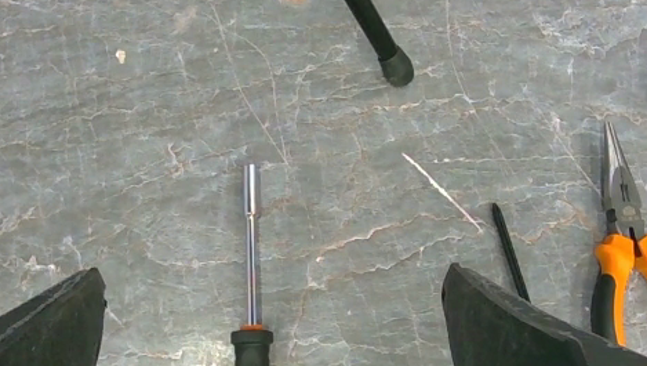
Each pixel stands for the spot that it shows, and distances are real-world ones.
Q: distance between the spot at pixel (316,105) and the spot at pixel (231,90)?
In the real scene, the spot at pixel (316,105) and the spot at pixel (231,90) are separated by 0.06 metres, point to point.
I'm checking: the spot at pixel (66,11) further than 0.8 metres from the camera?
no
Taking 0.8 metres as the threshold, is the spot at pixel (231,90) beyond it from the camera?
no
